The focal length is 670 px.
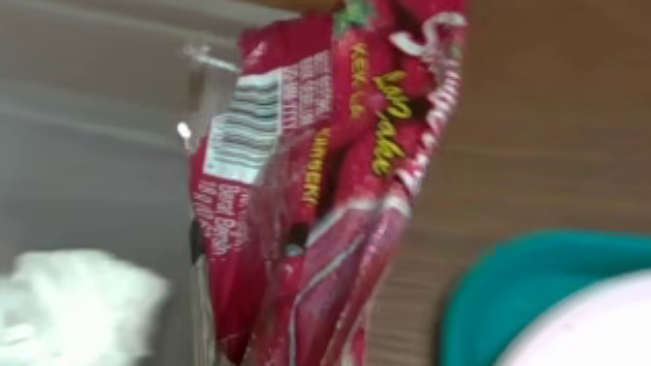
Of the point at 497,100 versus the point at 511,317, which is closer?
the point at 511,317

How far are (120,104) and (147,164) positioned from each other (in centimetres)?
3.2

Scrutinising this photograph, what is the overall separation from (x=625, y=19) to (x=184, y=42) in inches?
8.84

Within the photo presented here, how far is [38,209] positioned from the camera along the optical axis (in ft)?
1.023

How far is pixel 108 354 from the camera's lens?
248 mm

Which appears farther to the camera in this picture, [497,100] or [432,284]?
[497,100]

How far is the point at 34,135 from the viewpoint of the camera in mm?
330

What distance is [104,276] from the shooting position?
26.1 cm

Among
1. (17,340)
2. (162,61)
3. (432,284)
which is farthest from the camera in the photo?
(432,284)

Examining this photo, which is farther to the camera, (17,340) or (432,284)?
(432,284)

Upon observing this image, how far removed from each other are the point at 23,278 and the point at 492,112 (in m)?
0.225

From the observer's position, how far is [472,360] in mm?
274

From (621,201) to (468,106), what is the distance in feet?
0.258

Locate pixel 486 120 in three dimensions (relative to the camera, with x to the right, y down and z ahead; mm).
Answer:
(74, -28, 330)

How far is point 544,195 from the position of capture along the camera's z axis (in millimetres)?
312

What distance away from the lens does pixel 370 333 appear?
11.20 inches

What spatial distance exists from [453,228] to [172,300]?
0.128m

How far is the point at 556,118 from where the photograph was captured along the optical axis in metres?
0.330

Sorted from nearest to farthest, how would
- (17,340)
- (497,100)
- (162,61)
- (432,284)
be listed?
(17,340)
(162,61)
(432,284)
(497,100)

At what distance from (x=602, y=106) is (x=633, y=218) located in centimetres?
5.7

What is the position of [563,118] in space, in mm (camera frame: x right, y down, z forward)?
(108, -29, 330)

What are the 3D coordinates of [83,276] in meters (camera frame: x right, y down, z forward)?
(-0.098, 0.037, 0.260)

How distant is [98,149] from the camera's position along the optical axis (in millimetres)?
326
